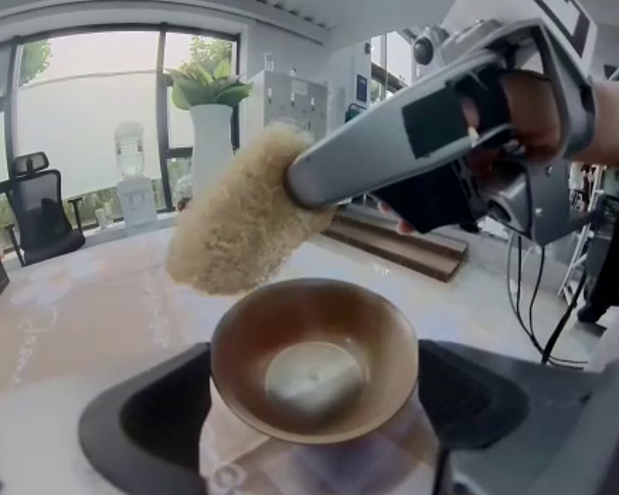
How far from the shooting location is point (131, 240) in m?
0.363

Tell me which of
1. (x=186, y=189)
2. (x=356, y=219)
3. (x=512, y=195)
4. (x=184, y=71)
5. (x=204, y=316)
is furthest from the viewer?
(x=356, y=219)

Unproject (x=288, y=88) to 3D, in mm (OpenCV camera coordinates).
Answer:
(-244, -1705, 1965)

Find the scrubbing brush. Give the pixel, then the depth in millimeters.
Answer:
(242, 230), 91 millimeters

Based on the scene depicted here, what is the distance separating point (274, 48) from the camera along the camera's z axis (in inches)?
81.97

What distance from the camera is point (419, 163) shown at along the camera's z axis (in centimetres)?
7.0

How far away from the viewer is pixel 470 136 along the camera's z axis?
63 mm

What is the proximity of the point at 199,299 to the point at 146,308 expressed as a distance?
0.192 feet

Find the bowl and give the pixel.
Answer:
[312, 360]

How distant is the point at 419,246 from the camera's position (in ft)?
6.635

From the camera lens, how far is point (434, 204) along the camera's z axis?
0.124 m

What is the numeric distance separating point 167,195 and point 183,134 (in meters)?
0.728

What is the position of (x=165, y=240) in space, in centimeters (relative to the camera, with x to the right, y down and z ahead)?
(-27.6, -1.2, 36.7)

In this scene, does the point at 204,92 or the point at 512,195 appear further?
the point at 204,92

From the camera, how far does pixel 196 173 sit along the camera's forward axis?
13.37 inches

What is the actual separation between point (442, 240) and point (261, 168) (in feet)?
7.550

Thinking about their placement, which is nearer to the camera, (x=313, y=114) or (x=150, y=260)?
(x=150, y=260)

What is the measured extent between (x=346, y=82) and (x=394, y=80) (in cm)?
223.9

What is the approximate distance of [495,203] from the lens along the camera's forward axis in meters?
0.094
